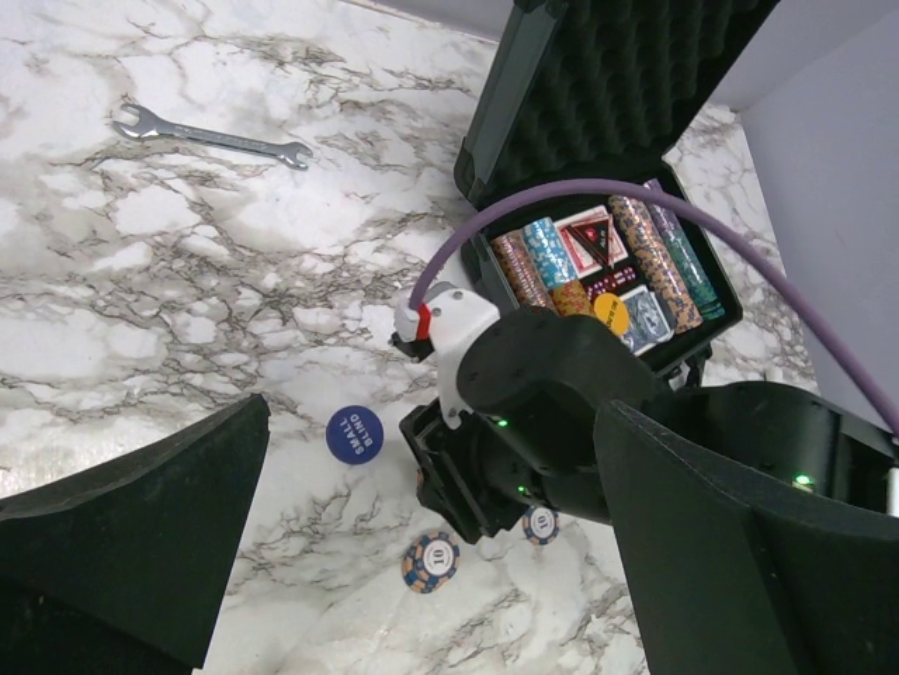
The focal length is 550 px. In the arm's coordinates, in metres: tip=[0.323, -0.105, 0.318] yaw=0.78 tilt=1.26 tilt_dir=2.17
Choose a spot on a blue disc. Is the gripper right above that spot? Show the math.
Blue disc: pixel (354, 435)
Where the gripper would land: (248, 491)
Gap right in the image ≈ 0.077 m
Gap up in the image ≈ 0.046 m
Image right, in the arm's axes = (cos(yaw), sin(yaw)) = (cos(0.78), sin(0.78)) = (0.711, 0.703)
Image up, in the arm's axes = (-sin(yaw), cos(yaw)) = (-0.703, 0.711)
Move = gap right * image right + gap up * image up = 0.077 * (0.711, 0.703) + 0.046 * (-0.703, 0.711) = (0.022, 0.087) m
Target = tip + move = (0.323, -0.105) + (0.022, 0.087) = (0.345, -0.018) m
Distance to move = sqrt(0.022^2 + 0.087^2) = 0.090 m
Lined up (within 0.02 m)? 0.090 >= 0.02, so no
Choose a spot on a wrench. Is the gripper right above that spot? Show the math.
Wrench: pixel (151, 125)
Where the gripper would land: (248, 491)
Gap right in the image ≈ -0.108 m
Gap up in the image ≈ 0.277 m
Image right, in the arm's axes = (cos(yaw), sin(yaw)) = (cos(0.78), sin(0.78)) = (0.711, 0.703)
Image up, in the arm's axes = (-sin(yaw), cos(yaw)) = (-0.703, 0.711)
Move = gap right * image right + gap up * image up = -0.108 * (0.711, 0.703) + 0.277 * (-0.703, 0.711) = (-0.272, 0.121) m
Target = tip + move = (0.323, -0.105) + (-0.272, 0.121) = (0.051, 0.016) m
Distance to move = sqrt((-0.272)^2 + 0.121^2) = 0.298 m
Lined up (within 0.02 m)? 0.298 >= 0.02, so no
